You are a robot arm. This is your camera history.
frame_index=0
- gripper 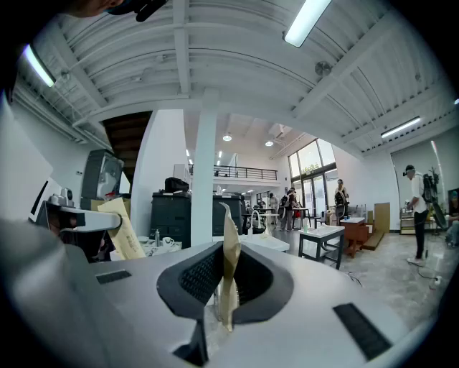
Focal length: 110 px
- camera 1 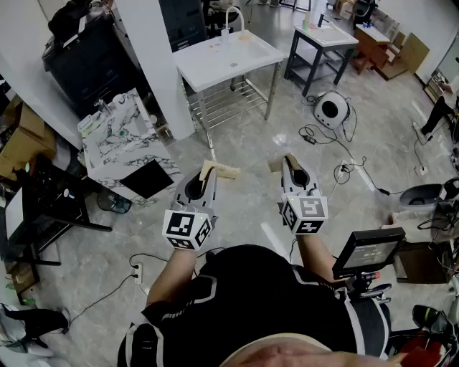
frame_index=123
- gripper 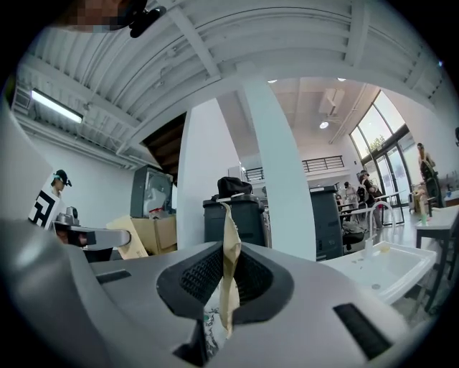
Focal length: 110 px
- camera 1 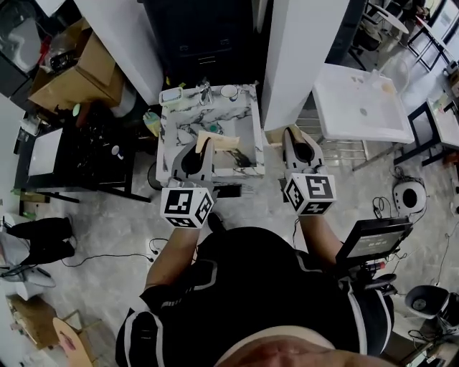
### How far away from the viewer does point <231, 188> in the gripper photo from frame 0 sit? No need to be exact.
about 6.6m

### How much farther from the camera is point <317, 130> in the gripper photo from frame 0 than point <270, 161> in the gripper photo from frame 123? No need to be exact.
1.2m

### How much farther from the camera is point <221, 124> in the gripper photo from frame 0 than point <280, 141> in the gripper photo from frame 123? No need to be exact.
4.6m

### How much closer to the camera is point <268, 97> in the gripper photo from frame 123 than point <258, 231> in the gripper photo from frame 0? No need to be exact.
1.2m

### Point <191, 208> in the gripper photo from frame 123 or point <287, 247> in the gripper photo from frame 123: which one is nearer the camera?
point <287, 247> in the gripper photo from frame 123

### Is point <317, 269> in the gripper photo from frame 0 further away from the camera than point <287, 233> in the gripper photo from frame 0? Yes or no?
no

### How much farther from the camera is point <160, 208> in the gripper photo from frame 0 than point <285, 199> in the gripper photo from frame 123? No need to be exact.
0.7m

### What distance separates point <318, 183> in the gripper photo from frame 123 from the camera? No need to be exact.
about 5.0m

